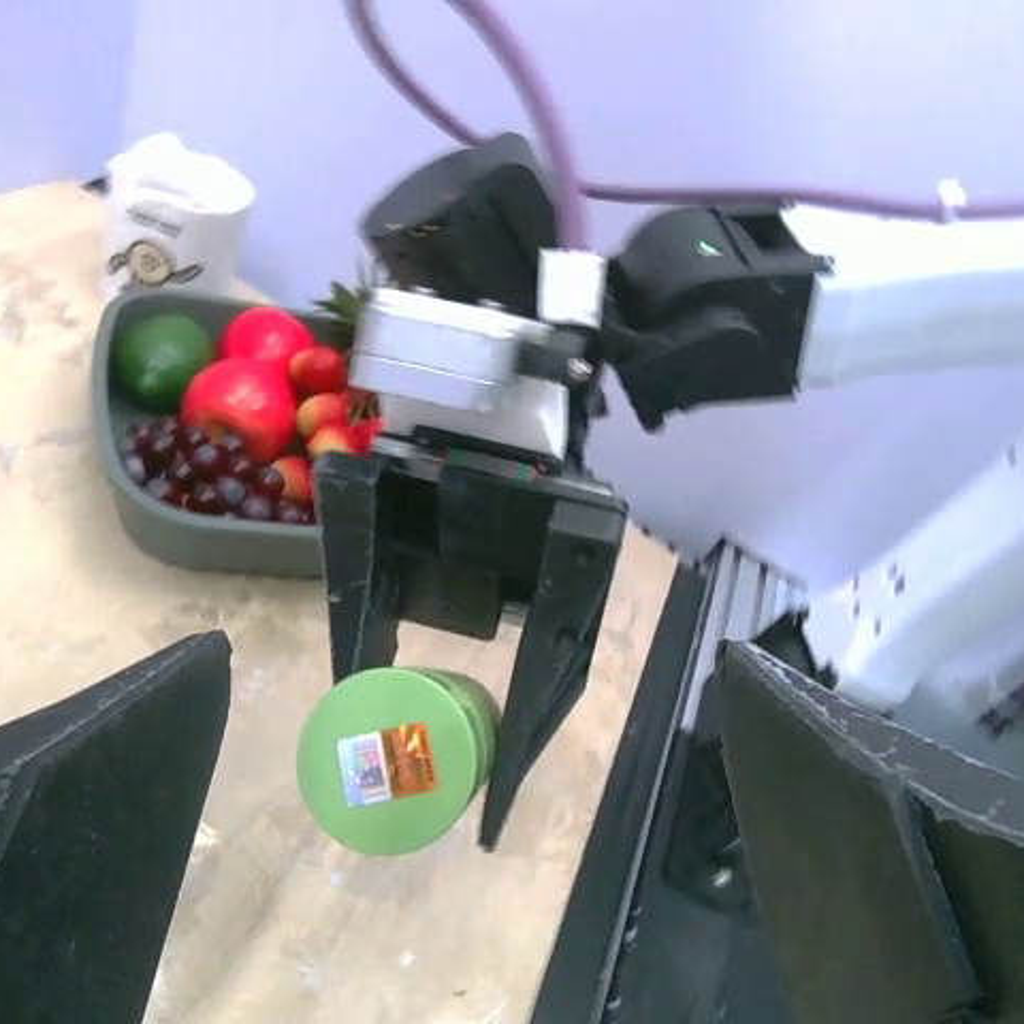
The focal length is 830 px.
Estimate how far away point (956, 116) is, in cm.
59.4
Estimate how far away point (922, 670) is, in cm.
47.2
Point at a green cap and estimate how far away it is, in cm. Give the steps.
Pixel: (400, 741)
Edge pixels: (383, 854), (406, 667)
Apparent size = √((406 − 383)² + (854 − 667)²) = 188 px
Real size ≈ 5.0 cm
Distance = focal length × real size / apparent size = 830 × 5.0 / 188 = 22.1 cm
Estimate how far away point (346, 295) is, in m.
0.67
